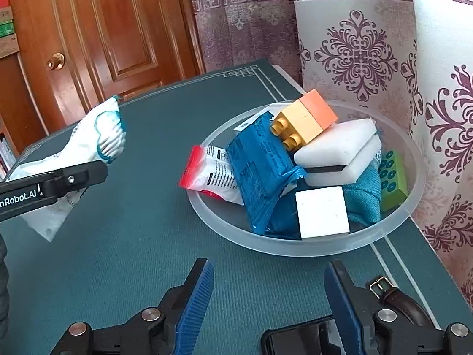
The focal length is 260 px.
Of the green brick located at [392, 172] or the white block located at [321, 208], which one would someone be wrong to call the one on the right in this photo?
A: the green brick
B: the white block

B

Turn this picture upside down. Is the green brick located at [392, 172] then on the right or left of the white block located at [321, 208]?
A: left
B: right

A

